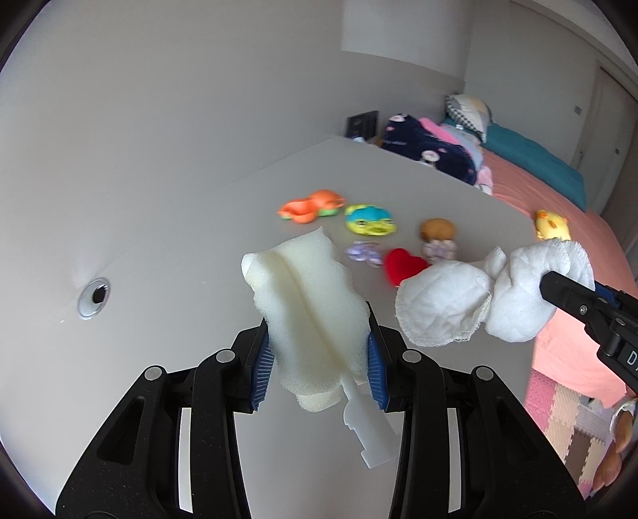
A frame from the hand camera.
Query: Say how far the cream foam sponge at (307, 308) is from the cloth at (459, 296).
Result: 100 mm
Query: In this picture, how far from the camera is the cream foam sponge at (307, 308)?
Result: 98 mm
Query: What's the depth to the red heart at (407, 266)?
Result: 237 mm
Query: the depth at the doll at (437, 238)?
Result: 278 mm
Query: What distance separates the blue-yellow fish at (371, 220) from the red heart at (407, 266)?
Result: 72 mm
Query: Which lies at the greater depth: the orange crab at (311, 206) or the cloth at (459, 296)?
Result: The orange crab
Query: For the log: distance between the doll at (437, 238) and the orange crab at (311, 206)?
Result: 161 mm
Query: From the camera, how far is the spot at (128, 193)?
Result: 239 mm
